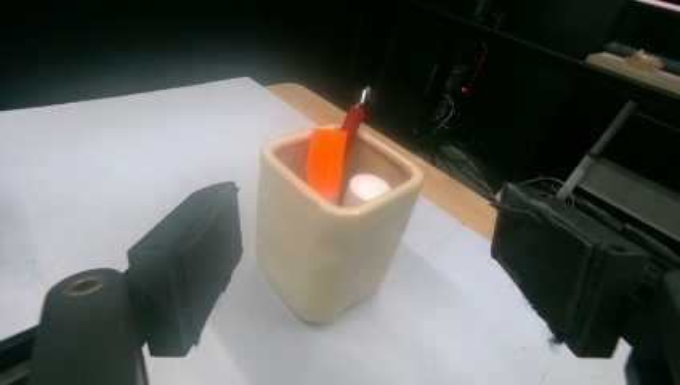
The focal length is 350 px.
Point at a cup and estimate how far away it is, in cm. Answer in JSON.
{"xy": [326, 244], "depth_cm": 18.5}
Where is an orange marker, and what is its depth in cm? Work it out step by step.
Position in the image: (326, 151)
Edge pixels: (306, 162), (341, 167)
Apparent size = √((341 − 306)² + (167 − 162)²) = 35 px
Physical size ≈ 2.2 cm
Distance from the camera = focal length × physical size / apparent size = 350 × 2.2 / 35 = 22.0 cm
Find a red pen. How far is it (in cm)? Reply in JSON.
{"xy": [355, 113], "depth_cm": 23.4}
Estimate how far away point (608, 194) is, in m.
1.36
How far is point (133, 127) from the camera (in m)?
0.39
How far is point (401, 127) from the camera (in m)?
1.64
